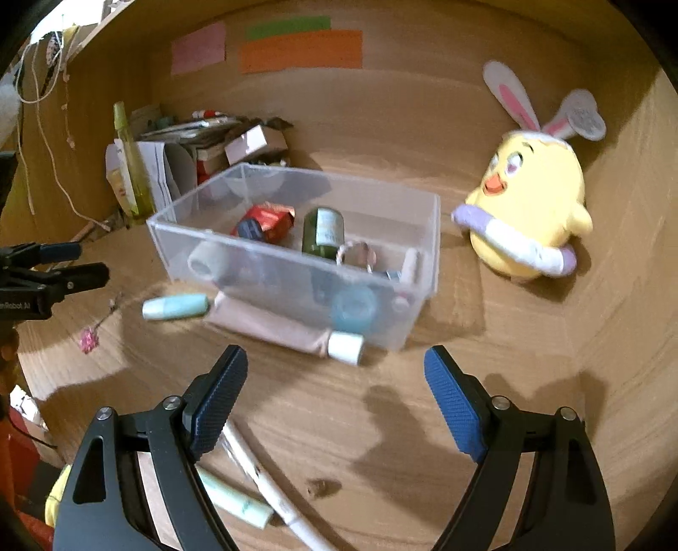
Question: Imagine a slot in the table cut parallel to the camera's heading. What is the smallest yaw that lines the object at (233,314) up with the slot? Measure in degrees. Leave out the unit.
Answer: 73

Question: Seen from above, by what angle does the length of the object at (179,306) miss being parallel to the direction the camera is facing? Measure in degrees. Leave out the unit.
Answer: 78

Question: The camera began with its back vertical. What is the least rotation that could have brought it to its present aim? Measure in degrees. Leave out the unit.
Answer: 41

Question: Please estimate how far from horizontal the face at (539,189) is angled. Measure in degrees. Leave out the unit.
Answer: 64

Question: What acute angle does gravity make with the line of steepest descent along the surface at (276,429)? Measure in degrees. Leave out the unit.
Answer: 90

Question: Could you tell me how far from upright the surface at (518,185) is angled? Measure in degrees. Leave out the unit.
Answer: 24

